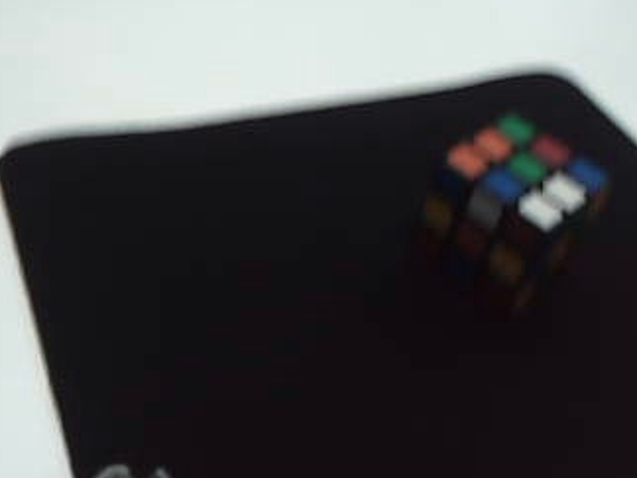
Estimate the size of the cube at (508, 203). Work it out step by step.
Physical size ≈ 8.0 cm
Edges: (456, 277), (555, 138)
Size in pixels = sqrt((555 - 456)^2 + (277 - 138)^2) = 171 px
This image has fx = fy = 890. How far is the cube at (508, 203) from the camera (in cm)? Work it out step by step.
Distance = focal length * physical size / size in pixels = 890 * 8.0 / 171 = 41.6 cm
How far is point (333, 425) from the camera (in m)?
0.36
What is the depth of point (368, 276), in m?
0.42
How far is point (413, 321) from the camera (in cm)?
40.4
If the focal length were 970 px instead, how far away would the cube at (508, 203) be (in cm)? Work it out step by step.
Distance = focal length * physical size / size in pixels = 970 * 8.0 / 171 = 45.4 cm
